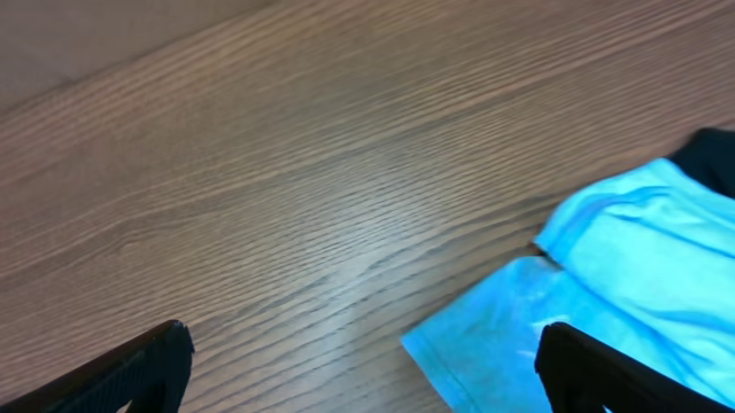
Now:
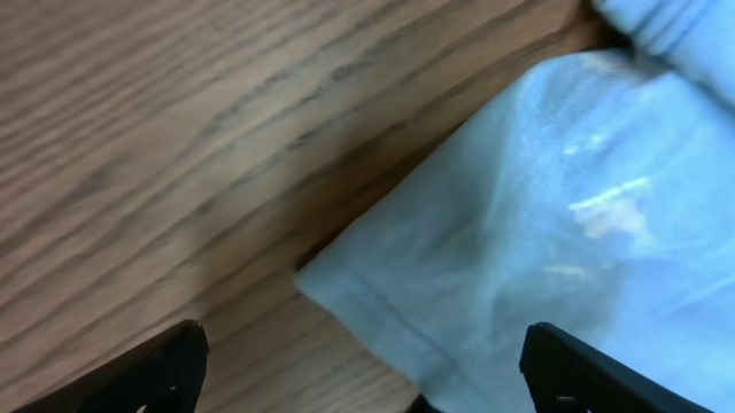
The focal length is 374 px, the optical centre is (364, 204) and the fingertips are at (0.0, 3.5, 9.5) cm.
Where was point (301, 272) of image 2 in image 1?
[403, 336]
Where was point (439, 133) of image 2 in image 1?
[471, 282]
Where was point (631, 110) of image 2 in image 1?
[551, 283]
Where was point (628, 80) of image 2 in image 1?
[550, 270]
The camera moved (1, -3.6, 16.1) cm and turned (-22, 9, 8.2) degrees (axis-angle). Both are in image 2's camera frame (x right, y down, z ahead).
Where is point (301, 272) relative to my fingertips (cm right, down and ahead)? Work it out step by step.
Match in image 1: (403, 336)
Lens distortion: small
Without the rotation = (403, 336) rotated by (22, -9, -8.2) degrees = (350, 185)
Disparity in y = 185 - 272 = -87 px
Pixels from centre = 185 - 204 = -19 px
Depth = (focal length * move down - pixels from centre * move ahead) / disparity = (374 * (-3.6) - (-19) * 16.1) / (-87) = (-1346.4 - (-305.9)) / (-87) = -1040.5 / (-87) = 12.0 cm
Right of the camera = (x - centre x) * depth / focal length = (301 - 364) * 12.0 / 374 = -2.0 cm
Down from the camera = (y - centre y) * depth / focal length = (272 - 204) * 12.0 / 374 = 2.2 cm
From the fingertips = (right, down, depth) - fingertips = (-2.0, 2.2, 12.0) - (0.0, 3.5, 9.5) = (-2.0, -1.3, 2.5) cm
Between the fingers? no
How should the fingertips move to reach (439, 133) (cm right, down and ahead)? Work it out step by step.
Match in image 1: (471, 282)
Lens distortion: small
Without the rotation = (471, 282) rotated by (22, -9, -8.2) degrees = (409, 125)
Disparity in x = 409 - 439 = -30 px
Pixels from centre = 409 - 364 = 45 px
Depth = (focal length * move right - pixels from centre * move ahead) / disparity = (374 * 1 - 45 * 16.1) / (-30) = (374 - 724.5) / (-30) = -350.5 / (-30) = 11.7 cm
Right of the camera = (x - centre x) * depth / focal length = (439 - 364) * 11.7 / 374 = 2.3 cm
Down from the camera = (y - centre y) * depth / focal length = (133 - 204) * 11.7 / 374 = -2.2 cm
From the fingertips = (right, down, depth) - fingertips = (2.3, -2.2, 11.7) - (0.0, 3.5, 9.5) = (2.3, -5.7, 2.2) cm
Between the fingers? no
